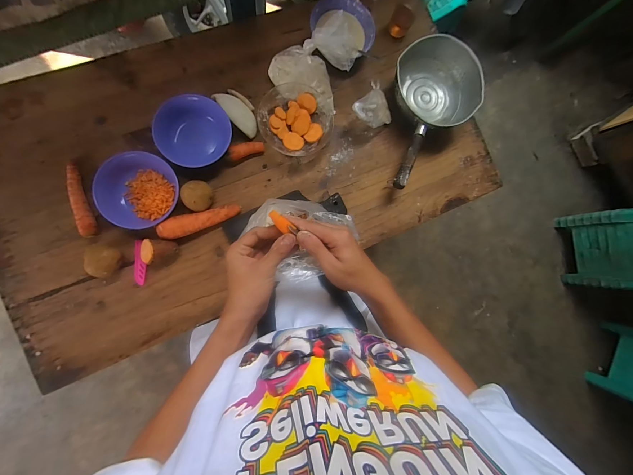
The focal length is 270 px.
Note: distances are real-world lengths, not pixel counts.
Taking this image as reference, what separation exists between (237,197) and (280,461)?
1.644ft

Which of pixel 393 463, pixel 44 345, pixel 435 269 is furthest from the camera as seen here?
pixel 435 269

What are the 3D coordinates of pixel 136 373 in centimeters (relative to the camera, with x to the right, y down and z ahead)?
(-86.6, 65.3, 130.5)

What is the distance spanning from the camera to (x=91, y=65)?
593 millimetres

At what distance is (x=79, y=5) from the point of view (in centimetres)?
76.0

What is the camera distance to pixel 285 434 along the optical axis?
201 millimetres

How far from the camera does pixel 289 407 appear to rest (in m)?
0.214

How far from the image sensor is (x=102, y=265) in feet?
1.659

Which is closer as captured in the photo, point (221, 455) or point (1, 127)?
point (221, 455)

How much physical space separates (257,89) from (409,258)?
1.347 metres

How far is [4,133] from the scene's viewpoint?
21.90 inches

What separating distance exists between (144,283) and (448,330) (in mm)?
1695

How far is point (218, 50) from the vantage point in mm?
648

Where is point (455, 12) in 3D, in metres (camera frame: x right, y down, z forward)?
(0.641, -1.039, 1.250)

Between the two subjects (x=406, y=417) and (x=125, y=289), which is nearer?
(x=406, y=417)

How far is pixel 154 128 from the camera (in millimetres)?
541

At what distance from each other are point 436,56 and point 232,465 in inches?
35.52

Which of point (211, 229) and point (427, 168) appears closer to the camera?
point (211, 229)

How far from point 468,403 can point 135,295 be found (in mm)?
590

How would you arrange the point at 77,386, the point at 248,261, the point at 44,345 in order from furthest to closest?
the point at 77,386
the point at 44,345
the point at 248,261

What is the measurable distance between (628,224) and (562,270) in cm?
52.3

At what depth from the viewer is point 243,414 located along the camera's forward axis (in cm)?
22.9

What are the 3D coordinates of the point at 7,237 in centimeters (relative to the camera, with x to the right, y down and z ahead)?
(-59.9, 0.0, 52.6)
